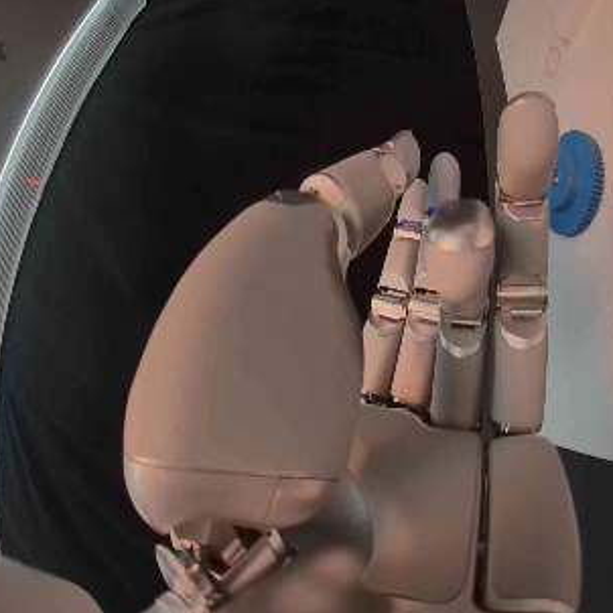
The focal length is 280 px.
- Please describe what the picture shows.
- The picture shows a beige robotic hand with jointed fingers in front of a dark surface, with a blue gear on a pale surface at the right.
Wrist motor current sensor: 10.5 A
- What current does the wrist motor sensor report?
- The wrist motor sensor reports a current of 10.5 A.
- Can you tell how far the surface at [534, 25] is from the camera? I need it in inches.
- The camera is 5.6 inches from the surface at [534, 25].
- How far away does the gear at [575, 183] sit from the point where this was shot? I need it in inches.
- Estimated at 4.6 inches.
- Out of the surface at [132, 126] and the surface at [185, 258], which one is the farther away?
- It's the surface at [132, 126].
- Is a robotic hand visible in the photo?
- Yes, it is.
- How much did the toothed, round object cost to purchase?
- The price of that object cannot be determined from the photo.
